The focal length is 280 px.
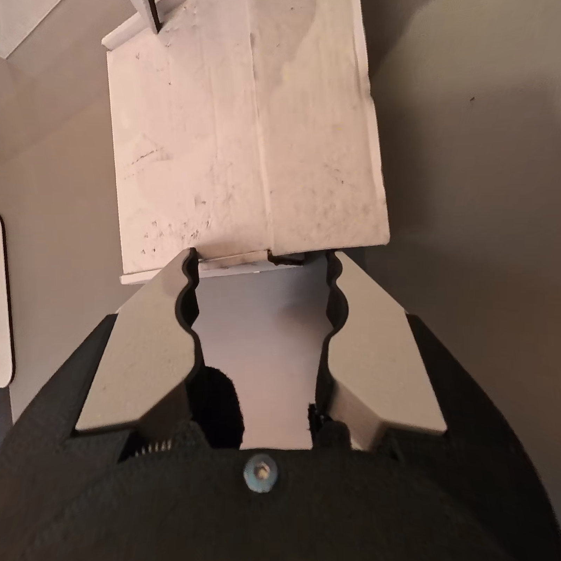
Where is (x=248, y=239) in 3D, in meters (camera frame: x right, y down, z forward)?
(-0.016, -0.020, 0.138)

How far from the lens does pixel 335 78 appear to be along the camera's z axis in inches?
5.01

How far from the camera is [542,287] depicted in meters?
0.133

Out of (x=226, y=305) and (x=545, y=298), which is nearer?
(x=545, y=298)

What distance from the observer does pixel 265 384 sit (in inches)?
7.48

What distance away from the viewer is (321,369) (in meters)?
0.075

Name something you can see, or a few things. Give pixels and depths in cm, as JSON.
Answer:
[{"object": "grey table", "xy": [472, 196], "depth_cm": 14.3}, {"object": "white mailer box", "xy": [244, 131], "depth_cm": 13.7}]

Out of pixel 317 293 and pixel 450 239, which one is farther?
pixel 317 293

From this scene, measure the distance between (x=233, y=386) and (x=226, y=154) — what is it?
15.3 cm

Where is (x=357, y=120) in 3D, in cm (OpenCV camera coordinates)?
(3.4, -7.1, 12.6)

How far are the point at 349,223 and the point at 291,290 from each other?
67 millimetres

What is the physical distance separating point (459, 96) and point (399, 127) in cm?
2.8

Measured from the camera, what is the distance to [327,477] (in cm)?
4.9

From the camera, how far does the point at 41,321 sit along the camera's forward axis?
11.93 inches

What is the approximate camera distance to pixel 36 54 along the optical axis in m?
0.299

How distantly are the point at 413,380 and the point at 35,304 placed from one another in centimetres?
39.4

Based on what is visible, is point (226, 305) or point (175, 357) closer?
point (175, 357)

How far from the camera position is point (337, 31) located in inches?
5.02
